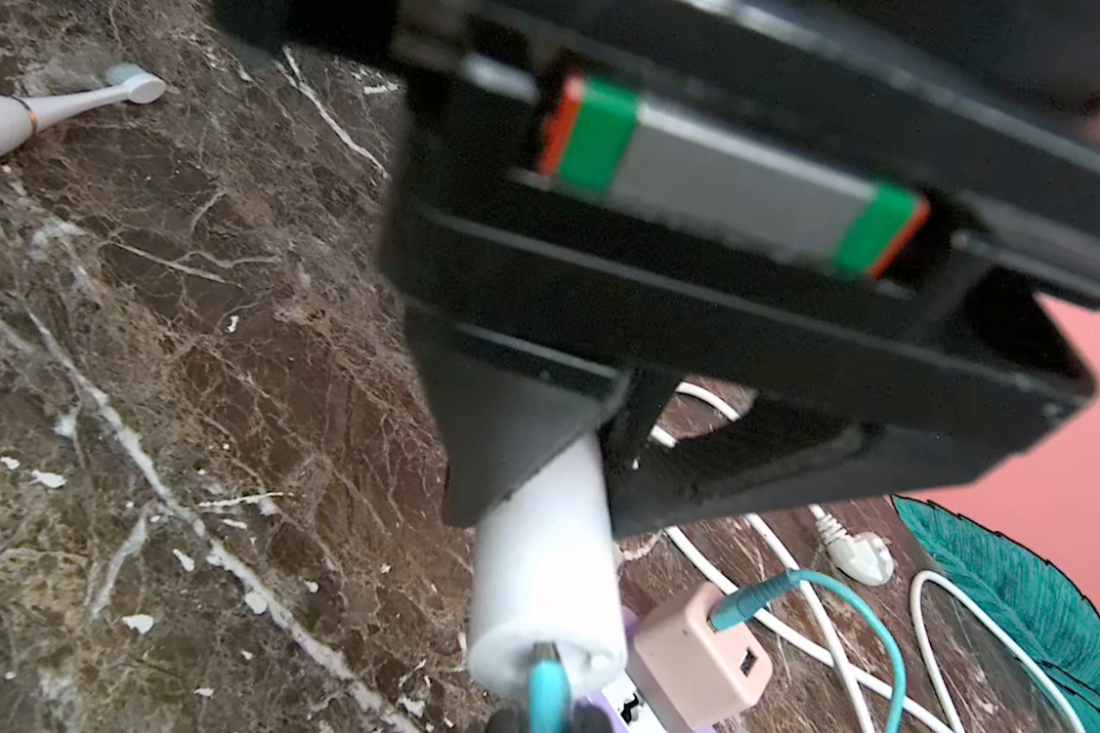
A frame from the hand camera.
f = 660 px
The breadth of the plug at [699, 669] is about 0.050 m.
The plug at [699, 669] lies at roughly 0.246 m from the camera.
